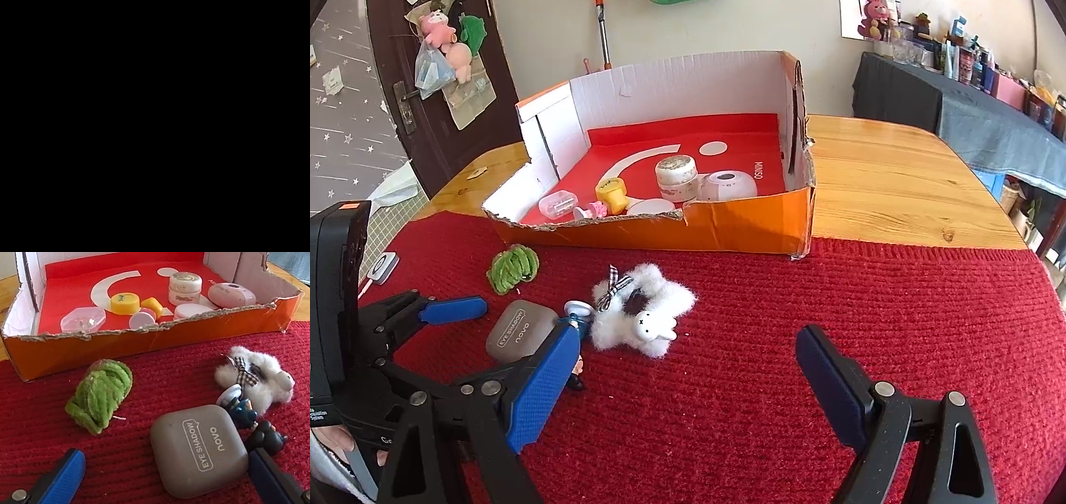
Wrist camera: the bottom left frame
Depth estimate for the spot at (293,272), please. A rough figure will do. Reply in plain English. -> About 781 mm.
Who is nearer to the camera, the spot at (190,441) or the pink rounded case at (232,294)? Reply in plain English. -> I'd say the spot at (190,441).
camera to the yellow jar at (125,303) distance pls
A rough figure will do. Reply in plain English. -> Depth: 199 mm.
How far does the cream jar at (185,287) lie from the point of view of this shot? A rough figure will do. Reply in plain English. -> Roughly 206 mm.
